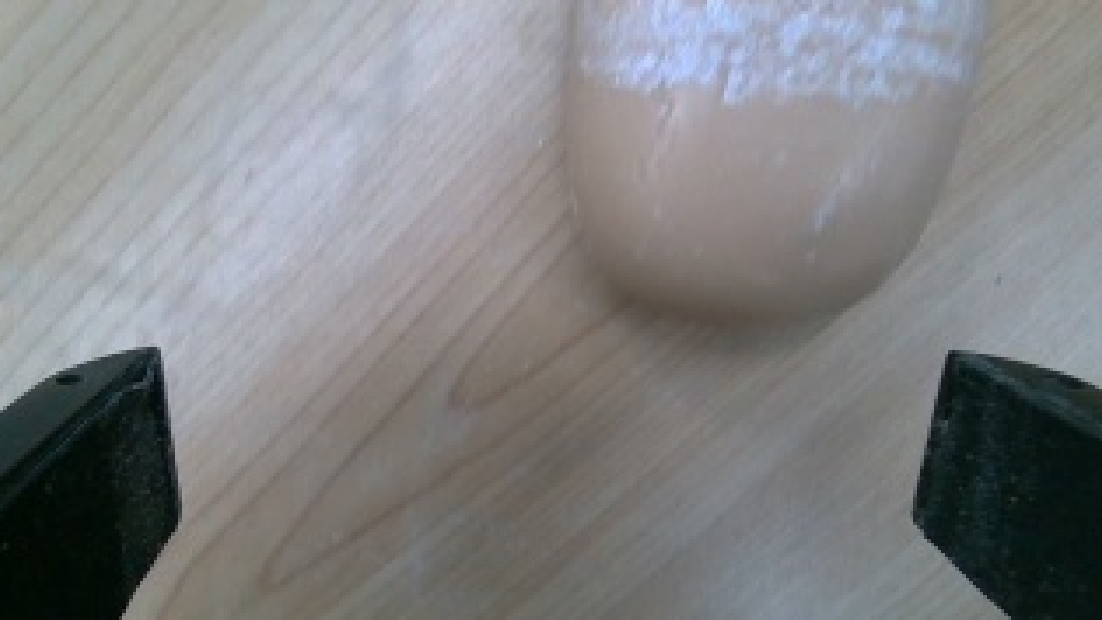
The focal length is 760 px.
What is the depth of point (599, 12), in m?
0.108
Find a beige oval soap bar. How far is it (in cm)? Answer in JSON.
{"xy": [771, 75], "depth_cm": 10.1}
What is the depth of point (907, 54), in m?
0.100
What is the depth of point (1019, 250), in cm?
12.6
